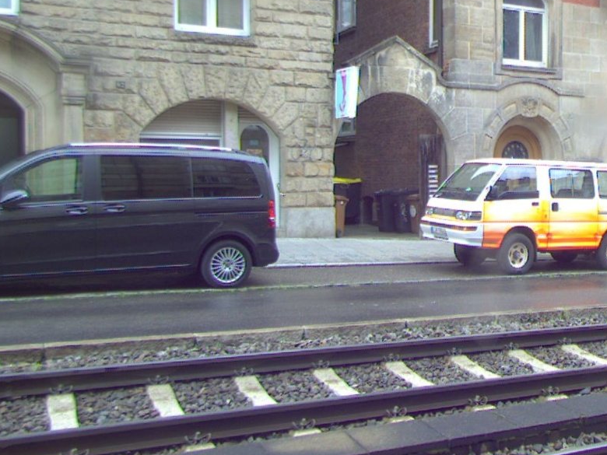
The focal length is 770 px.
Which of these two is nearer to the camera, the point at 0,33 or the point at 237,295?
the point at 237,295

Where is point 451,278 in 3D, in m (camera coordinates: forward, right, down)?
(12.05, 2.35, 0.78)

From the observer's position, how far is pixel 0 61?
14588mm

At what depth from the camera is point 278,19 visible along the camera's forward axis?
16062 millimetres

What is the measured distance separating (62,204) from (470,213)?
604 cm

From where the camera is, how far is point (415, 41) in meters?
19.1

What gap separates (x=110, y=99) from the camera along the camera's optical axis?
15153 millimetres

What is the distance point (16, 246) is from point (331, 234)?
7107 millimetres

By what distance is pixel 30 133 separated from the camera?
14.9 m

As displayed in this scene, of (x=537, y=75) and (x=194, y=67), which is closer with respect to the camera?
(x=194, y=67)

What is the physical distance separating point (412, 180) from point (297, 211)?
422 centimetres

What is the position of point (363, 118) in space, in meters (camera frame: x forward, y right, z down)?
(22.33, 1.76, -3.04)

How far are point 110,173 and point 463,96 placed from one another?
373 inches

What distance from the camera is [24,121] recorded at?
48.8 feet

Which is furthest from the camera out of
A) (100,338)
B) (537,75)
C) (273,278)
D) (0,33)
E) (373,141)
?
(373,141)

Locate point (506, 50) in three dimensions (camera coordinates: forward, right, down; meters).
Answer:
(18.30, 4.97, -4.23)

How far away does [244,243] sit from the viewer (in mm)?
11441

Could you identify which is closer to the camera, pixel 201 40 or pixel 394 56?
pixel 201 40

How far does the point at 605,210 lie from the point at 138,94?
29.4 ft

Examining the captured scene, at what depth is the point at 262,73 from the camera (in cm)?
1599

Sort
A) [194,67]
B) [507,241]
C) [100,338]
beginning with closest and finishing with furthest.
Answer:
[100,338] < [507,241] < [194,67]

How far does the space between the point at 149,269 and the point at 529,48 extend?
11092 mm

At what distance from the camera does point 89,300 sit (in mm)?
10337
